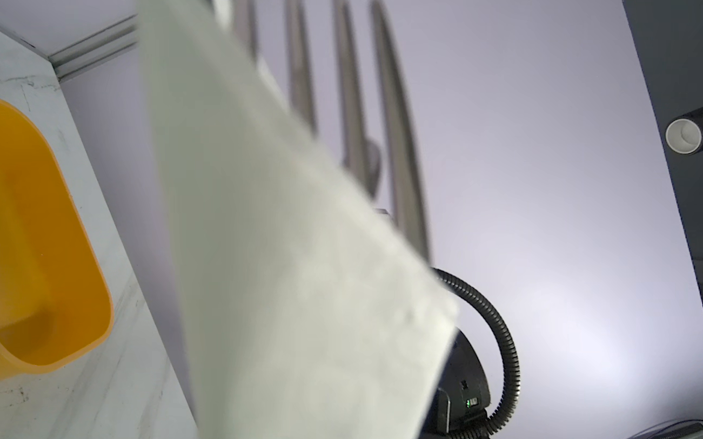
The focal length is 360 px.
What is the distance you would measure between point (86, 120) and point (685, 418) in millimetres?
1252

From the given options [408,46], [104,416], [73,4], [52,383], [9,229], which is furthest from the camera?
[408,46]

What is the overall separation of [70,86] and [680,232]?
44.96 inches

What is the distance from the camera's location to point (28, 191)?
35.9cm

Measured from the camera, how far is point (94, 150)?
24.68 inches

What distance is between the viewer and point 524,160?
72.8 cm

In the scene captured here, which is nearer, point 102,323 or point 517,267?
point 102,323

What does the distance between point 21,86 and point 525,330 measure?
0.907 metres

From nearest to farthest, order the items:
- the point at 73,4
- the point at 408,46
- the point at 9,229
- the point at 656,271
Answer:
the point at 9,229
the point at 73,4
the point at 408,46
the point at 656,271

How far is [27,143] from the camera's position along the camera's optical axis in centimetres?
35.6

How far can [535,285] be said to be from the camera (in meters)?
0.734

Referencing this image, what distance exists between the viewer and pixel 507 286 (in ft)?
2.388

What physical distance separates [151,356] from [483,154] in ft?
2.169

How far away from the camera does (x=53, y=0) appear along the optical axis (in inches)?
19.93

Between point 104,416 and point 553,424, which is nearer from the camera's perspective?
point 104,416

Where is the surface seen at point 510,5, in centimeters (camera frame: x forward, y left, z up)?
(71.9, -26.7, 34.2)

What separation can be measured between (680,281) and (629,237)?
0.124m

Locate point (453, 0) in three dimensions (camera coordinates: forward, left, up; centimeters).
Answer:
(70.7, -16.9, 35.3)

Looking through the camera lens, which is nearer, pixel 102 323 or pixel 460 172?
pixel 102 323

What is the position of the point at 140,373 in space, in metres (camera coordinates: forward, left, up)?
(0.478, 0.309, -0.212)

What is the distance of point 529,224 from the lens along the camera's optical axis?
0.731 metres

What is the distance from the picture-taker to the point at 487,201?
721mm

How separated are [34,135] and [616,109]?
2.945ft
